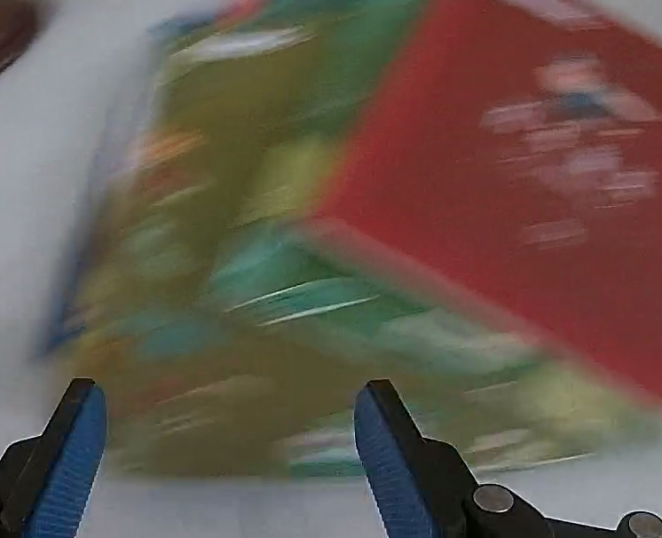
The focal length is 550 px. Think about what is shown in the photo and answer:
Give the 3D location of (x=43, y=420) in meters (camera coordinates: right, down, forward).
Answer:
(-0.115, 0.064, 0.196)

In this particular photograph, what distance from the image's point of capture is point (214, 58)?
0.251 m

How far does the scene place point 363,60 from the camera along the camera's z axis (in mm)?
227

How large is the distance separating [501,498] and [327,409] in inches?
3.73

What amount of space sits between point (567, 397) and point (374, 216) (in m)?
0.088

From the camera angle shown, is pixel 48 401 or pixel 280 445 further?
pixel 48 401

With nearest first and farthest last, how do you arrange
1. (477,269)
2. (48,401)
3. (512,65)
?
(477,269)
(48,401)
(512,65)

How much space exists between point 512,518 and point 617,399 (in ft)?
0.366

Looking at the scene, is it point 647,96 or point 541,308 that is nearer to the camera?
point 541,308

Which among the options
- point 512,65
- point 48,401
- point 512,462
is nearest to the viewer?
point 512,462

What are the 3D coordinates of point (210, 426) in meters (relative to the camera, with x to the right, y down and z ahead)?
(-0.038, 0.052, 0.170)

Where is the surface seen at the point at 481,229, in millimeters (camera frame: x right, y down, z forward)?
(53, -13, 187)

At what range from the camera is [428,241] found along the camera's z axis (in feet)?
0.596

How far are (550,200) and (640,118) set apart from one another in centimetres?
8.2

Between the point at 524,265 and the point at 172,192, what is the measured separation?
139 millimetres

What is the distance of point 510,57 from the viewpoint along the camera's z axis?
0.228 m

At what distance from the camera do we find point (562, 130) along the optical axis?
0.213 meters

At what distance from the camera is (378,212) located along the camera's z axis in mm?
185

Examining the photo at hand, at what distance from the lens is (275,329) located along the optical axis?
0.179 meters

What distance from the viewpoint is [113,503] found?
0.180 meters

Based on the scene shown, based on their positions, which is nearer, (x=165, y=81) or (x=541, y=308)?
(x=541, y=308)

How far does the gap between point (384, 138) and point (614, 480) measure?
6.04 inches

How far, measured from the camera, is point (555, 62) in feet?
0.758
